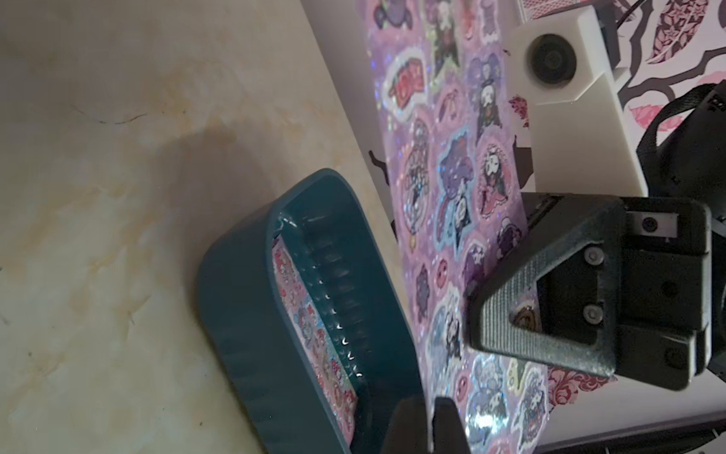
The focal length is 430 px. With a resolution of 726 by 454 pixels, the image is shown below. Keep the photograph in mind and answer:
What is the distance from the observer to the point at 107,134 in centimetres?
26.0

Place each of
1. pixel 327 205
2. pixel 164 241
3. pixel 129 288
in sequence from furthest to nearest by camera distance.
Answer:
pixel 327 205 → pixel 164 241 → pixel 129 288

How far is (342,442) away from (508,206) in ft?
0.609

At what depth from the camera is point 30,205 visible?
21.6 cm

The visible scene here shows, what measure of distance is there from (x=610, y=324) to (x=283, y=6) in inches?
19.86

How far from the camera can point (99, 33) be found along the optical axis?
0.888ft

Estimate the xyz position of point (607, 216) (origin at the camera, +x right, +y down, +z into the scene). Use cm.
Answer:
(9.5, -0.4, 15.5)

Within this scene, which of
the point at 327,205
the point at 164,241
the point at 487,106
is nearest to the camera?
the point at 487,106

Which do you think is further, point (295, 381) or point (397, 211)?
point (295, 381)

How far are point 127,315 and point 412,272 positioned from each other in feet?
0.651

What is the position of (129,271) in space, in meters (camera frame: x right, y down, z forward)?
(-0.123, 0.020, 0.252)

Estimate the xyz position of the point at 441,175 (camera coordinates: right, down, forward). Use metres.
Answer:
(0.021, -0.013, 0.108)

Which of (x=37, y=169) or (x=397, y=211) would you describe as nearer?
(x=397, y=211)

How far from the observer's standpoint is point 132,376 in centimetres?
24.0

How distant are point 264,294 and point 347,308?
0.182 metres

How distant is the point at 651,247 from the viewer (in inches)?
6.38

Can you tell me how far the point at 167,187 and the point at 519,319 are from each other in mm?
234

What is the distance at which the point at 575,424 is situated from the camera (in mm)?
819

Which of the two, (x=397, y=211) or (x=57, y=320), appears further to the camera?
(x=57, y=320)

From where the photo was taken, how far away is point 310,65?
55.3 cm

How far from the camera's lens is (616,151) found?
166 mm

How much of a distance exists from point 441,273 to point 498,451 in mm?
80

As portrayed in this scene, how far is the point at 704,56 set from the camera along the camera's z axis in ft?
1.756
